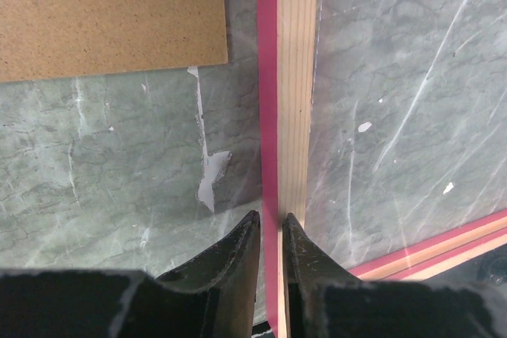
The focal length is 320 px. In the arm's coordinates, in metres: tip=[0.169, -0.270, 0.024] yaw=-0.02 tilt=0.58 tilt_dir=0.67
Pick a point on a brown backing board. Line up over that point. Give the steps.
Brown backing board: pixel (38, 38)
Where the gripper would land: (259, 203)
Error right in the picture ~ -0.069 m
Error up in the picture ~ 0.079 m
Picture right, in the arm's axes = (cos(yaw), sin(yaw)) = (cos(-0.02), sin(-0.02)) = (1.000, -0.020)
Picture up, in the arm's axes = (-sin(yaw), cos(yaw)) = (0.020, 1.000)
Move = error right * picture right + error up * picture up = -0.069 * (1.000, -0.020) + 0.079 * (0.020, 1.000) = (-0.067, 0.080) m
Goal = tip + move = (0.169, -0.270) + (-0.067, 0.080) = (0.102, -0.190) m
Length of the move = sqrt((-0.067)**2 + 0.080**2) = 0.104 m
Lined up already (within 0.02 m)? 0.104 >= 0.02, so no
